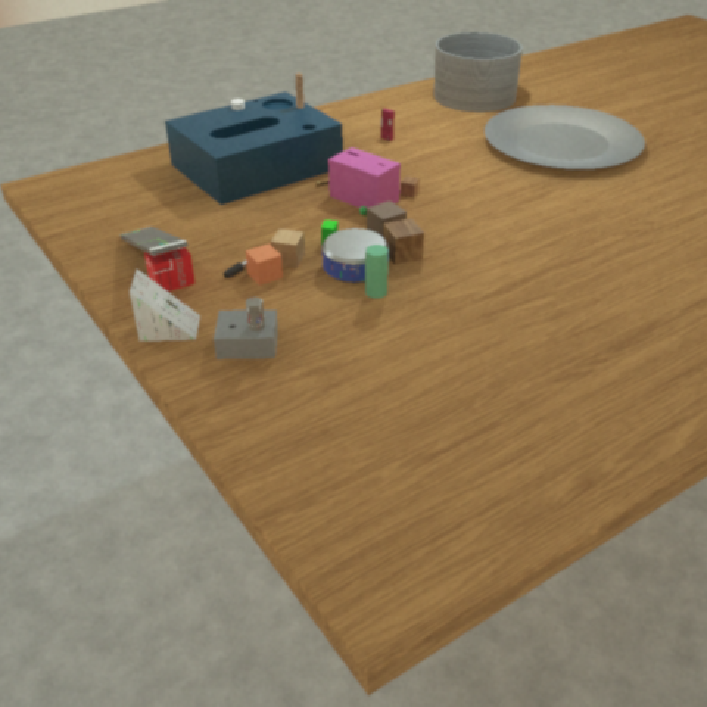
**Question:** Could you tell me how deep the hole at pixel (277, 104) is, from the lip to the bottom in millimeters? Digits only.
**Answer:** 7

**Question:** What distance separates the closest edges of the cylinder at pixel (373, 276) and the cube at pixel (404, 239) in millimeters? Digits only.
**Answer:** 56

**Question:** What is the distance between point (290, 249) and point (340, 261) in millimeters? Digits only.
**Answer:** 75

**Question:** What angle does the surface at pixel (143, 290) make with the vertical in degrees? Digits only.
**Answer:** 43

